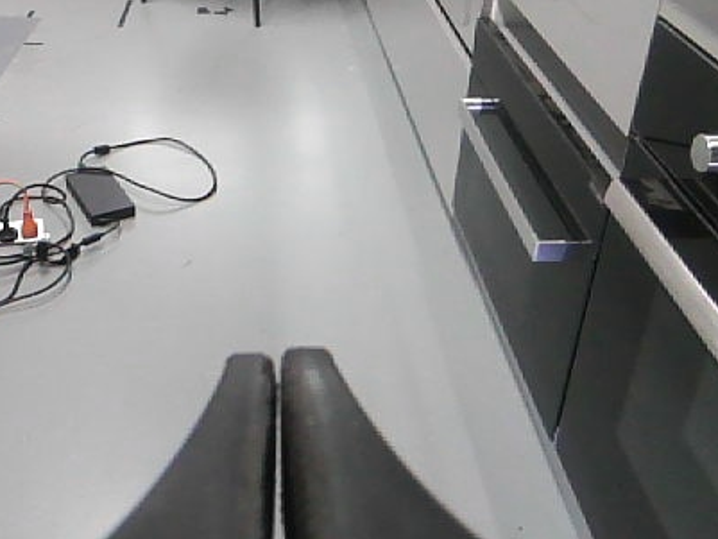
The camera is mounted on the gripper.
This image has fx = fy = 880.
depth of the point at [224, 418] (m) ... 0.10
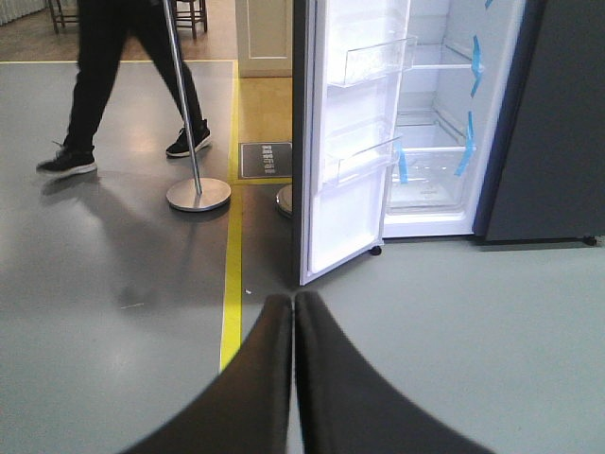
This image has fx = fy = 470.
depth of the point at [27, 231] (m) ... 1.80
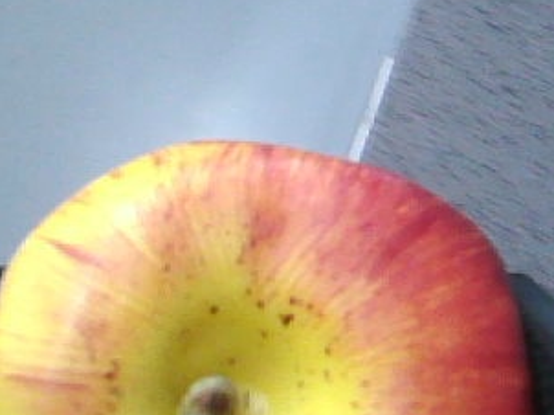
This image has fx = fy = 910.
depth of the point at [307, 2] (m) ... 1.64
